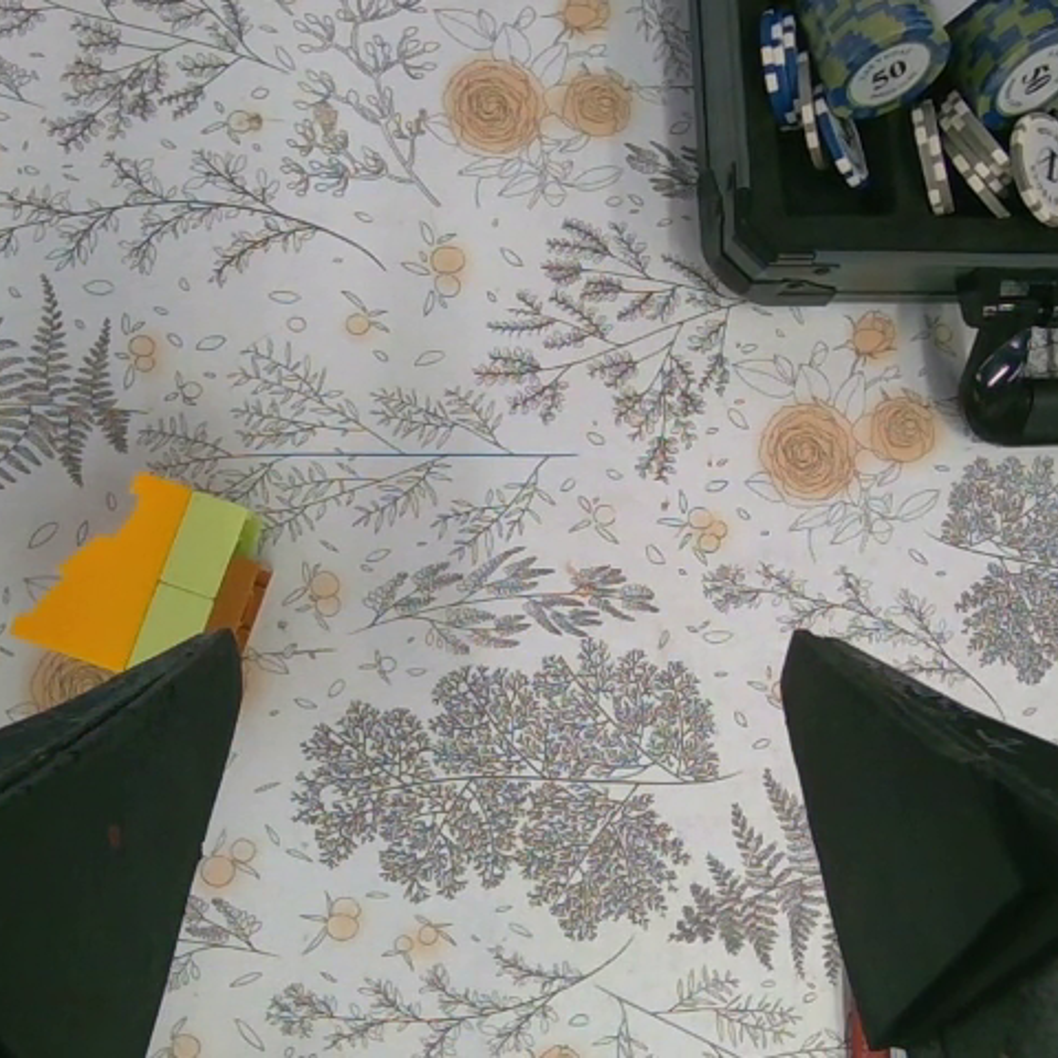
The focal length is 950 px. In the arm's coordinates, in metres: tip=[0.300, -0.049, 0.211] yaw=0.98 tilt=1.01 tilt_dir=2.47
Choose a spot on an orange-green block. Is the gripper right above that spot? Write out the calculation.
Orange-green block: pixel (179, 607)
Where the gripper would land: (457, 660)
Gap right in the image ≈ -0.091 m
Gap up in the image ≈ 0.016 m
Image right, in the arm's axes = (cos(yaw), sin(yaw)) = (cos(0.98), sin(0.98)) = (0.557, 0.830)
Image up, in the arm's axes = (-sin(yaw), cos(yaw)) = (-0.830, 0.557)
Move = gap right · image right + gap up · image up = -0.091 · (0.557, 0.830) + 0.016 · (-0.830, 0.557) = (-0.064, -0.067) m
New position = tip + move = (0.300, -0.049) + (-0.064, -0.067) = (0.236, -0.116) m
Distance to move = √((-0.064)² + (-0.067)²) = 0.093 m
Lined up (within 0.02 m)? 0.093 ≥ 0.02, so no
